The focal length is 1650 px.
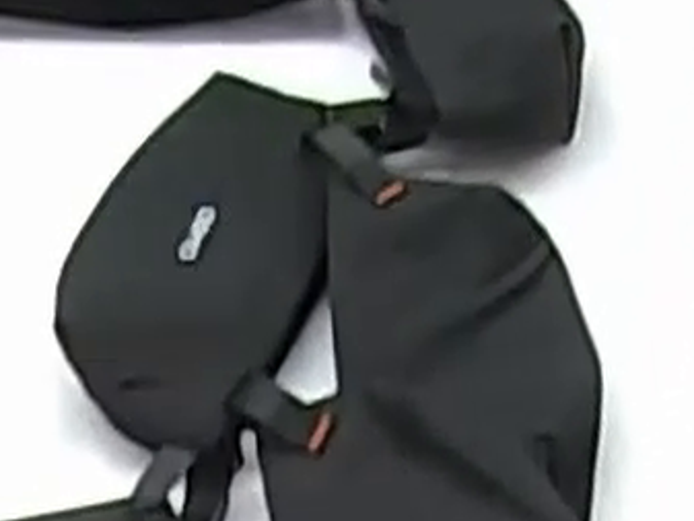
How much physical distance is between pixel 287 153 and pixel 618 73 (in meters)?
0.18

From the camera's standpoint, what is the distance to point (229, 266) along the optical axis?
68.7 cm

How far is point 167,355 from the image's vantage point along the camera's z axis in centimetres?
66.0

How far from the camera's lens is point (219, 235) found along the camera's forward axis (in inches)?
27.21

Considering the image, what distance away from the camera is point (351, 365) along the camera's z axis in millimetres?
648

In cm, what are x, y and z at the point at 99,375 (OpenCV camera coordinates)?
(-9.6, 4.5, 64.6)

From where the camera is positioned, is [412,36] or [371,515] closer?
[371,515]

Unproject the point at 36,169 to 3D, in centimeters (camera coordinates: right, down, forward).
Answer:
(-14.3, -4.2, 76.9)

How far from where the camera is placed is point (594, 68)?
2.606ft

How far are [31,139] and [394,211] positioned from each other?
0.653 feet

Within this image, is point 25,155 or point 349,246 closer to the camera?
point 349,246

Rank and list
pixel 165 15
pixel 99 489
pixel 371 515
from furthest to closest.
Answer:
pixel 165 15 → pixel 99 489 → pixel 371 515

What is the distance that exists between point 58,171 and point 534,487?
12.26 inches

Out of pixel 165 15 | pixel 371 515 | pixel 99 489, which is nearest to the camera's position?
pixel 371 515

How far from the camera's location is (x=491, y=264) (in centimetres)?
67.5

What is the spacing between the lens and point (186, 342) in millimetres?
665

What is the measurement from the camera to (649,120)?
2.546 feet

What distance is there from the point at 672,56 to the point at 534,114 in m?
0.10

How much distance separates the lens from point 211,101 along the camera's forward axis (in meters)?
0.72

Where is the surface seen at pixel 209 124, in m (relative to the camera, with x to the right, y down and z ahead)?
(-0.059, -0.058, 0.717)

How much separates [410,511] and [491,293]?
13.8 centimetres

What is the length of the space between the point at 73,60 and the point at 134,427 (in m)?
0.25
